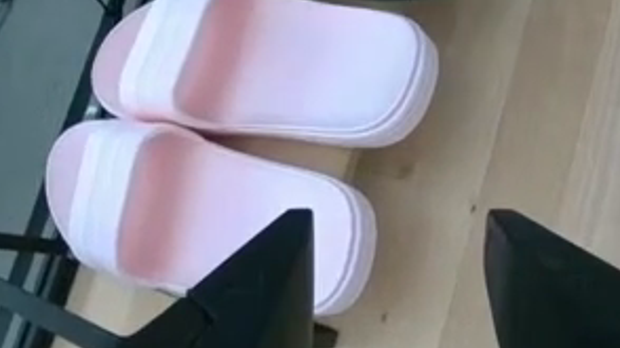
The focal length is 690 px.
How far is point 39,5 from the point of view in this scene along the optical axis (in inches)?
82.55

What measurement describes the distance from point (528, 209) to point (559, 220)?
0.019m

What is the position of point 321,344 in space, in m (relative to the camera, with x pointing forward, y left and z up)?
(0.428, -0.008, -0.104)

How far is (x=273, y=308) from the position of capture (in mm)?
73

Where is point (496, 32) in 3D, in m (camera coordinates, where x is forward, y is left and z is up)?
(0.414, -0.116, 0.088)

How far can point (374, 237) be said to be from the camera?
368mm

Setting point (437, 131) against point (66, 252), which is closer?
point (437, 131)

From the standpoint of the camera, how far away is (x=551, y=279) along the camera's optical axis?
3.15 inches

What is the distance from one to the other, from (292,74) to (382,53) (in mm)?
59

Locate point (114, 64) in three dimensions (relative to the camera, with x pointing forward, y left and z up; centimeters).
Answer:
(46.2, 13.1, 7.4)

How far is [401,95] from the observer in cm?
35.5

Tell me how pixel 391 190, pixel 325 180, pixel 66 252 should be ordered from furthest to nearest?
pixel 66 252, pixel 391 190, pixel 325 180

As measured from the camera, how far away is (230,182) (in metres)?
0.400

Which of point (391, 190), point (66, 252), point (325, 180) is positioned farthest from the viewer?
point (66, 252)

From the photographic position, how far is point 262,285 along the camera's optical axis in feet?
0.258

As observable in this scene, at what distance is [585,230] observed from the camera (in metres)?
0.364

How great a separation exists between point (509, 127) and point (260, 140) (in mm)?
150

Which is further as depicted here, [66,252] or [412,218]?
[66,252]

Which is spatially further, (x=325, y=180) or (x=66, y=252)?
(x=66, y=252)

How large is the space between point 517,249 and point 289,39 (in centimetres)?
32.9

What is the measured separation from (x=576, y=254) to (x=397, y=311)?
1.085 feet

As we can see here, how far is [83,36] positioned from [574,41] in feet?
5.891

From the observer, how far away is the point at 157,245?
0.405 m
